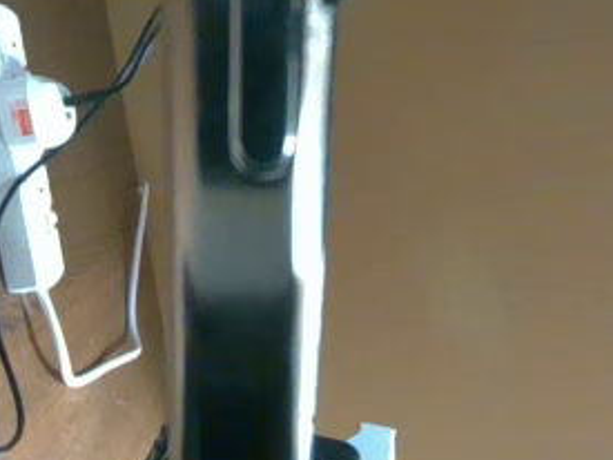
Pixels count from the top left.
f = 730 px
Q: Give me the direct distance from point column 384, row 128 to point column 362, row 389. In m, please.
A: Approximately 0.33m.
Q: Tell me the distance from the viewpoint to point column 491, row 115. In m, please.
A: 0.88m from the camera.
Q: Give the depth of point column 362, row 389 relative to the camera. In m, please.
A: Its depth is about 0.94m.
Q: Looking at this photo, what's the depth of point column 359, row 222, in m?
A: It's 0.91m away.
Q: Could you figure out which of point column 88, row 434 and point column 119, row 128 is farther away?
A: Point column 119, row 128 is more distant.
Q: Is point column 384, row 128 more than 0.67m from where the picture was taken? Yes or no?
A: Yes
